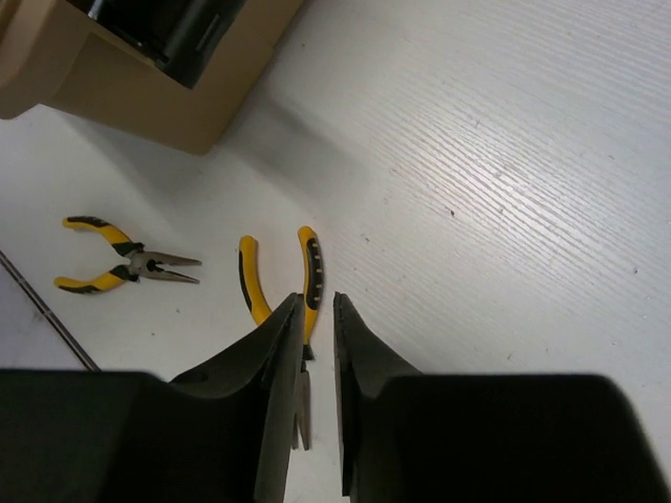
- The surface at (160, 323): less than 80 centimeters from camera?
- yes
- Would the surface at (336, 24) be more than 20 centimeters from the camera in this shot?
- yes
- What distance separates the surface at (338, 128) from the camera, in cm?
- 31 centimeters
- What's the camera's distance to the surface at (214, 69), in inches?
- 11 inches
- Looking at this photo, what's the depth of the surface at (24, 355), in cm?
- 42 centimeters
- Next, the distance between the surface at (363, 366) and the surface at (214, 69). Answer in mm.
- 269 millimeters
